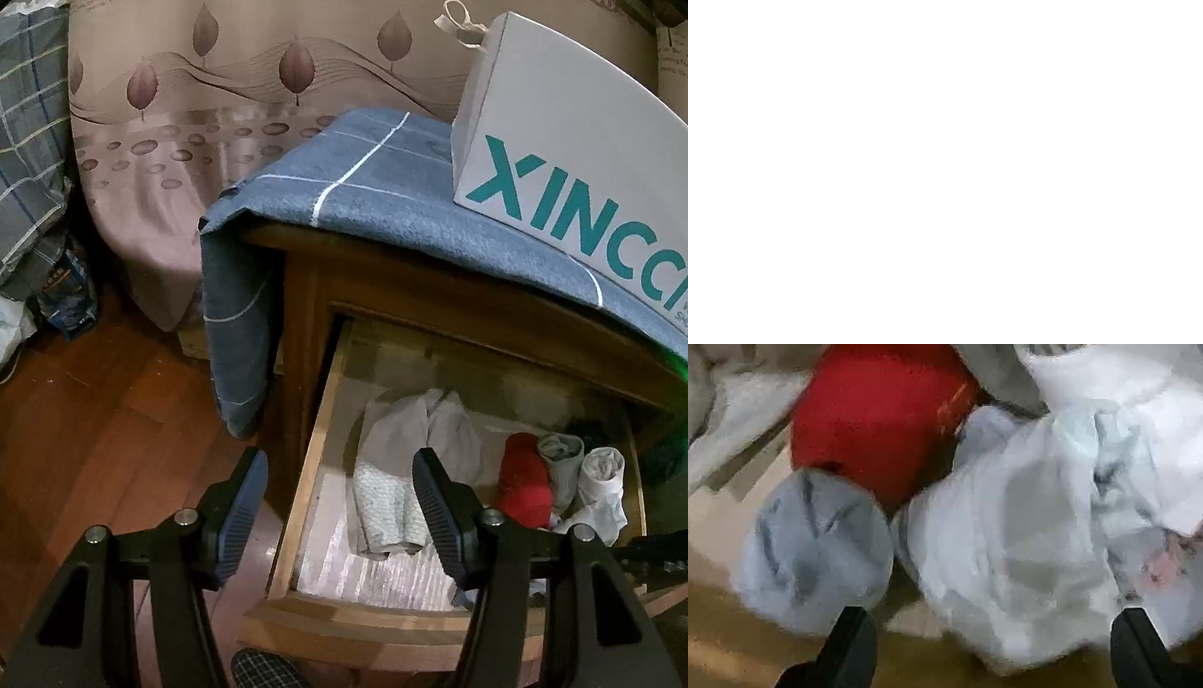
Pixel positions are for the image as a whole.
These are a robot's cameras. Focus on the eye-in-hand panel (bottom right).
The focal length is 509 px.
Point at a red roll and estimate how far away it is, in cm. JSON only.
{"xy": [878, 386], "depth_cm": 18.8}
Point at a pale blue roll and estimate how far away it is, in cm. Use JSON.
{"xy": [812, 546], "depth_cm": 16.2}
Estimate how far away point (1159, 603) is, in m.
0.190
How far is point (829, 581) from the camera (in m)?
0.165
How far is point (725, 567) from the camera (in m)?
0.252
